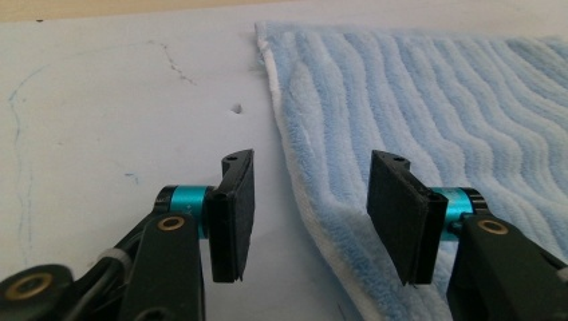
When you look at this photo, can you tell me which of the two, the point at (300, 213) or the point at (331, 115), is positioned farther away from the camera that took it? point at (331, 115)
When you look at this photo, can you tell me which of the two, the point at (302, 15) or the point at (354, 236), is positioned farther away from the camera that took it? point at (302, 15)
When you look at this photo, can you tell me which of the two, the point at (373, 221) or the point at (366, 145), is positioned farther away from the camera that took it? point at (366, 145)
0.06 m — is the point at (212, 137) closer than that to the camera? True or false? false
